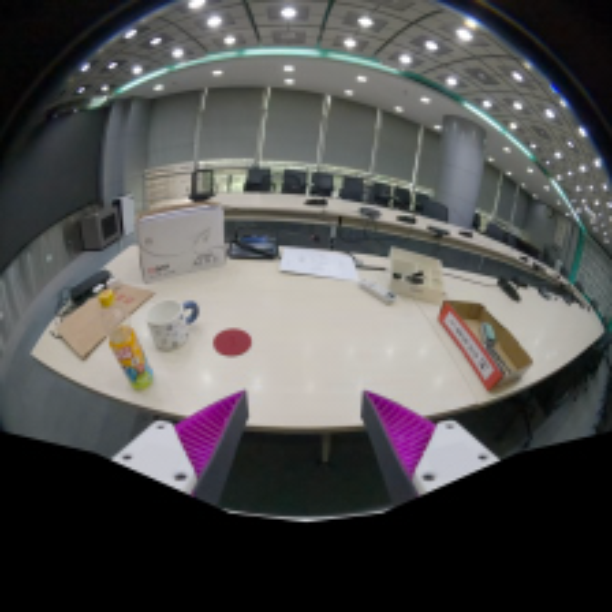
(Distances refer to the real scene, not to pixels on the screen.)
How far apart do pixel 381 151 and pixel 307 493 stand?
6309 mm

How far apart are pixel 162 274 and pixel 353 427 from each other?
0.748 meters

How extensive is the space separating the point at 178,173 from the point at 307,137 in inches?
116.20

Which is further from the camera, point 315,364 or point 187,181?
point 187,181

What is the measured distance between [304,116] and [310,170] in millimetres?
1377

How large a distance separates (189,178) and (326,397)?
5484 mm

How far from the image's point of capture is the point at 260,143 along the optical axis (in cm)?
421.4

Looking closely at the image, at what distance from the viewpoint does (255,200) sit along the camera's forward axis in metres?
2.140

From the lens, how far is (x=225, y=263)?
86.2 cm

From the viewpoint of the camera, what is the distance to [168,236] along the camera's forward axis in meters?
0.662

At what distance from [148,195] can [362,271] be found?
5.562 m

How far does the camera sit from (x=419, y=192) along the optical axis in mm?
5469

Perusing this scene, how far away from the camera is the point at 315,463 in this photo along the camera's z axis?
3.016 feet

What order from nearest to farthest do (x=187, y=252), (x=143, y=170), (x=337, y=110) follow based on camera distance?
(x=187, y=252)
(x=143, y=170)
(x=337, y=110)

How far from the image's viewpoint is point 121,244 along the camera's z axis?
9.699 feet

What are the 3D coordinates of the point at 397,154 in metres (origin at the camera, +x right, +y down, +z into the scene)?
(2.305, -3.813, 4.820)

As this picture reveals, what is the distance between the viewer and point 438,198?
3874 mm

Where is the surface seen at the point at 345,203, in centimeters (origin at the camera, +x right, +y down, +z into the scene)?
(43.4, -112.5, 245.6)

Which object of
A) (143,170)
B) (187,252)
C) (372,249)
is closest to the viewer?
(187,252)

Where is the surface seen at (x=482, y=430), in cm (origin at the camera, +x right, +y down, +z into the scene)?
(114.8, 81.8, 105.0)

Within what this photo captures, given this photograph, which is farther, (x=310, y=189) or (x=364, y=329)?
(x=310, y=189)

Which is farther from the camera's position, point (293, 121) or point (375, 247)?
point (293, 121)

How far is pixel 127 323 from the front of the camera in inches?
12.50
